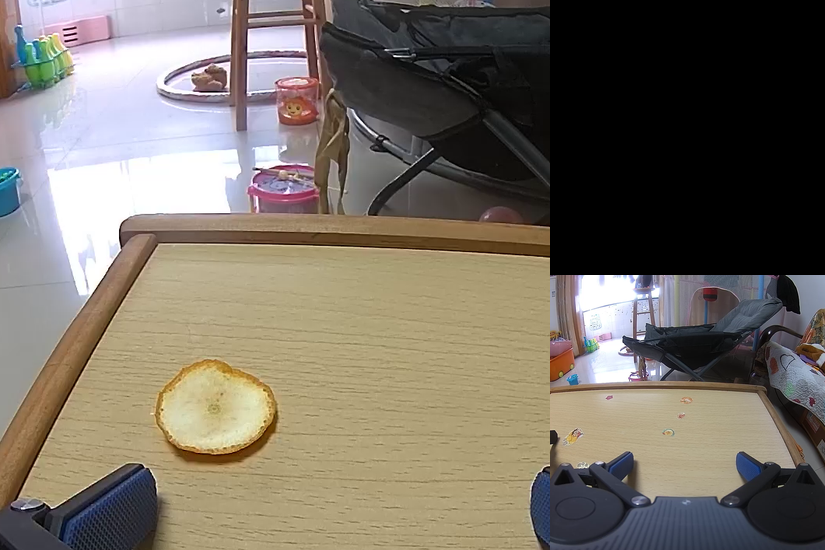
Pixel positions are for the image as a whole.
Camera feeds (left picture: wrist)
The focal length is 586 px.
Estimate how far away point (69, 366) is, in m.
0.202
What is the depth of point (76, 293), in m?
1.062
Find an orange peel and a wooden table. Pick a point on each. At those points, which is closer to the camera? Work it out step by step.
Orange peel: at (217, 409), depth ≈ 18.8 cm
Wooden table: at (434, 341), depth ≈ 22.4 cm
Comparison: 18.8 < 22.4
Answer: orange peel
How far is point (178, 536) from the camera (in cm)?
15.5
